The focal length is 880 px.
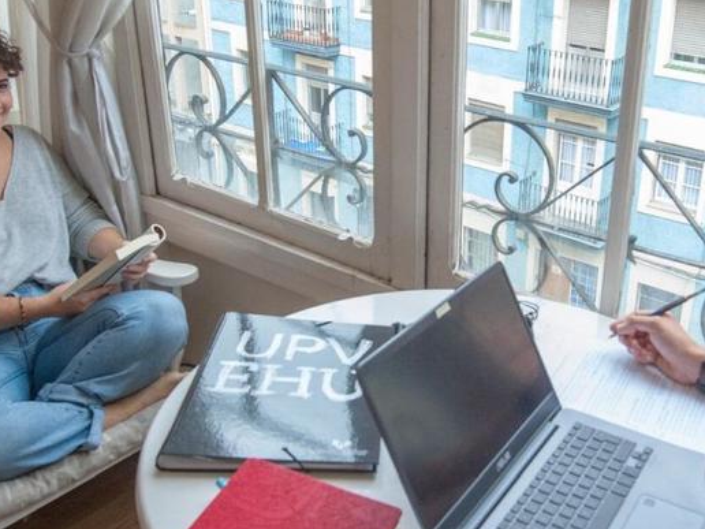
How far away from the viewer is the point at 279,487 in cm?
102

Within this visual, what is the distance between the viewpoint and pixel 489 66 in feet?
5.47

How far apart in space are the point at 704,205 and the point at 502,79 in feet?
1.46

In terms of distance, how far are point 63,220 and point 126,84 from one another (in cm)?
43

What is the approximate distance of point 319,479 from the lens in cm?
108

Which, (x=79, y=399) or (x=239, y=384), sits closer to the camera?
(x=239, y=384)

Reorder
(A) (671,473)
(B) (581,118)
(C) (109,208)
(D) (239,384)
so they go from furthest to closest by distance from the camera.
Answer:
1. (C) (109,208)
2. (B) (581,118)
3. (D) (239,384)
4. (A) (671,473)

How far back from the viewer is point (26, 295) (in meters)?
1.91

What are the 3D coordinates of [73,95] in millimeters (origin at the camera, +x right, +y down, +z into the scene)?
(-634, -385, 2159)

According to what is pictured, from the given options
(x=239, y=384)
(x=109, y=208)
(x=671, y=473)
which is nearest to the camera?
(x=671, y=473)

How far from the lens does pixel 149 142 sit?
2.36m

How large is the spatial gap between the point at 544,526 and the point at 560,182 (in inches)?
33.4

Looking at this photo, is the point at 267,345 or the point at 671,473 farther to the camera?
the point at 267,345

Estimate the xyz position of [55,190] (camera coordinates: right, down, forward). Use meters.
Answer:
(-0.65, -0.16, 2.06)

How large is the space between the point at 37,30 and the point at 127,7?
24 centimetres

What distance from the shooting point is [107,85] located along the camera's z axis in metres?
2.15

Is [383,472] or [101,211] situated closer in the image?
[383,472]

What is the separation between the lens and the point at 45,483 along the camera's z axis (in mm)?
1711

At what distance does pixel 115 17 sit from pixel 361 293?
82 cm

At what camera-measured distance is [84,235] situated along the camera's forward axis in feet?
6.91

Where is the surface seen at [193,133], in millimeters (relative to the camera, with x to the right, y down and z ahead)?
(-393, -326, 2320)

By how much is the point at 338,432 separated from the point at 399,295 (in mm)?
440

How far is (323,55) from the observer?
76.4 inches
